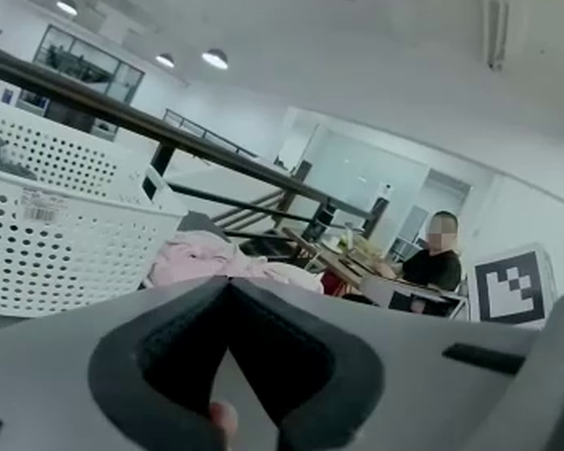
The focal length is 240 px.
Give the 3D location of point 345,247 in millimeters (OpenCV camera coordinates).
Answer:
(444, 158, 1777)

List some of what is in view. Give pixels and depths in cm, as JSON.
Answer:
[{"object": "basket", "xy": [13, 232], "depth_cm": 15.6}]

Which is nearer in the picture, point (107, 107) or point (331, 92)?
point (107, 107)

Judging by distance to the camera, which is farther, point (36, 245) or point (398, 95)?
point (398, 95)

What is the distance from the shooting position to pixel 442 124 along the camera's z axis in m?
2.855

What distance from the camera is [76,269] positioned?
0.767 feet

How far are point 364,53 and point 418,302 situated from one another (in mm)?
4200

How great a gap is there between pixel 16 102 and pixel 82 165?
7607mm

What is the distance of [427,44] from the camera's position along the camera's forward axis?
109.78 inches

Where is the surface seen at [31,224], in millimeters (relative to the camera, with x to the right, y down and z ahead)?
(-238, 16, 165)

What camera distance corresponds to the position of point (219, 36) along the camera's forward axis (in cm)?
420.2

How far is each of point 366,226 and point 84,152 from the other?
3338 millimetres

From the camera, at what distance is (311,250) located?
145.9 centimetres

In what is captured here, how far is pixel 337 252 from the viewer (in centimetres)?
165.8

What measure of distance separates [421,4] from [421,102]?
1281mm

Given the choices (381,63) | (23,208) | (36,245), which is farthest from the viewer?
(381,63)

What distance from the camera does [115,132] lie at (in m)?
6.071

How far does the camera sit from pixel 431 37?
2621 millimetres
